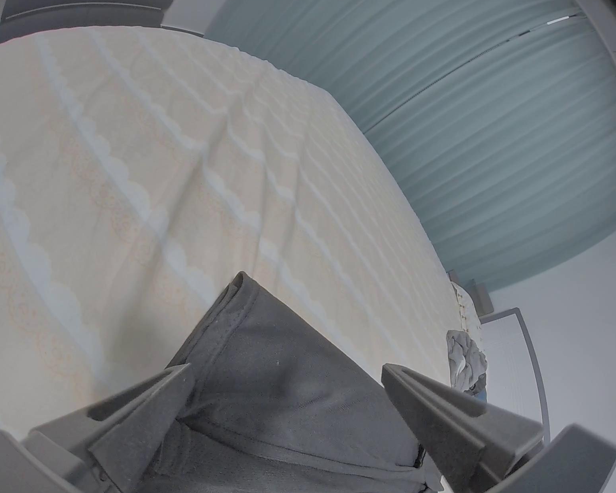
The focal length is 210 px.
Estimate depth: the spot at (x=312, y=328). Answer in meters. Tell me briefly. From the lens, the spot at (x=312, y=328) is about 0.172 meters away.
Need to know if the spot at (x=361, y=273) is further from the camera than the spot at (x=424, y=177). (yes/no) No.
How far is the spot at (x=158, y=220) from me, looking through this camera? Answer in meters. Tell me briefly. The depth of the spot at (x=158, y=220) is 0.117 meters.
